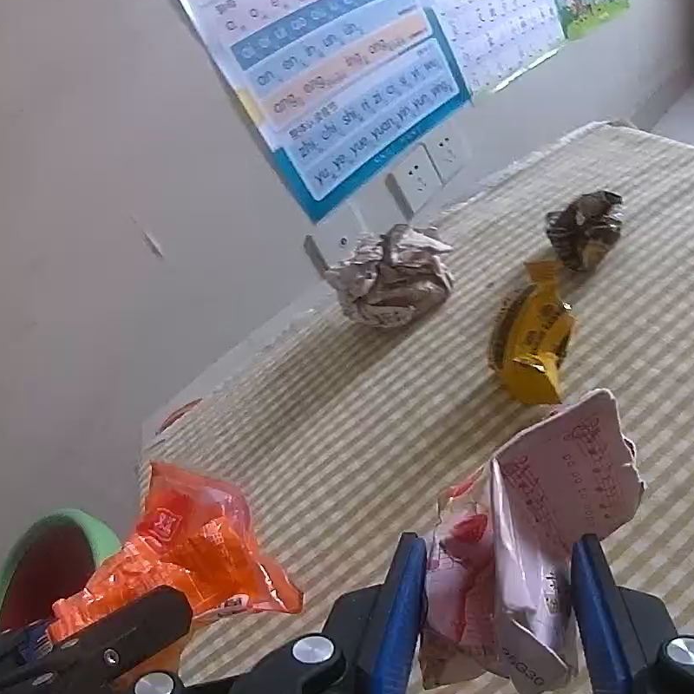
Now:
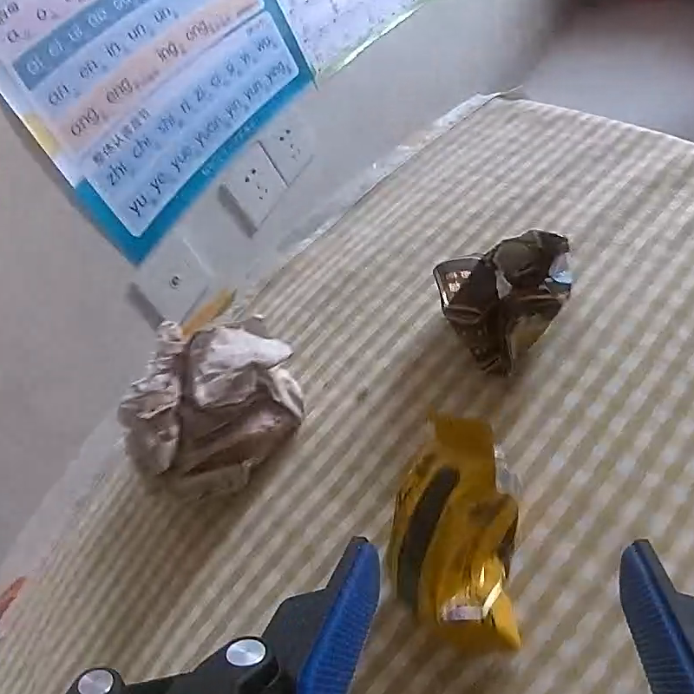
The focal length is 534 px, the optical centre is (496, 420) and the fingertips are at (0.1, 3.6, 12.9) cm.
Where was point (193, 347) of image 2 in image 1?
[392, 234]
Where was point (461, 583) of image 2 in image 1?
[529, 352]
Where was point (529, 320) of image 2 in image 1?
[595, 243]
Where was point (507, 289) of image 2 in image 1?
[583, 220]
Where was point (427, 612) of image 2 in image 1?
[506, 368]
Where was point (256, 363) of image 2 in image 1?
[430, 248]
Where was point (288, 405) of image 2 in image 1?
[444, 281]
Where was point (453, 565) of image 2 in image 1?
[526, 340]
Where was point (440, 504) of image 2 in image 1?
[522, 302]
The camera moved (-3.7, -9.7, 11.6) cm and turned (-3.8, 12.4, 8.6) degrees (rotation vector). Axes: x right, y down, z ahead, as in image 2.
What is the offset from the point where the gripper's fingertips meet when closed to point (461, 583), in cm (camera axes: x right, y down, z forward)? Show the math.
In image 1: (529, 352)
Lens distortion: small
Corrected for the turn = (529, 352) rotated by (3.8, -12.4, -8.6) degrees = (399, 319)
Disparity in y = 319 - 583 = -264 px
Pixels from centre = 319 - 420 = -101 px
Depth = (focal length * move down - pixels from centre * move ahead) / disparity = (534 * (-9.7) - (-101) * 11.6) / (-264) = (-5179.8 - (-1171.6)) / (-264) = -4008.2 / (-264) = 15.2 cm
Right of the camera ~ -1.1 cm
Down from the camera ~ 4.8 cm
From the fingertips = (right, down, depth) - fingertips = (-1.1, 4.8, 15.2) - (0.1, 3.6, 12.9) = (-1.2, 1.2, 2.3) cm
Is that point where the fingertips would close? no
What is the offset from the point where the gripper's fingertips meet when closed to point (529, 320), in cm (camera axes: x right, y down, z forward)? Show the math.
In image 1: (595, 243)
Lens distortion: too large to triangulate
Depth by eye ~ 19.4 cm
Right of the camera = (x - centre x) * depth / focal length = (529 - 496) * 19.4 / 534 = 1.2 cm
Down from the camera = (y - centre y) * depth / focal length = (320 - 420) * 19.4 / 534 = -3.6 cm
From the fingertips = (right, down, depth) - fingertips = (1.2, -3.6, 19.4) - (0.1, 3.6, 12.9) = (1.1, -7.2, 6.5) cm
Is that point where the fingertips would close? no
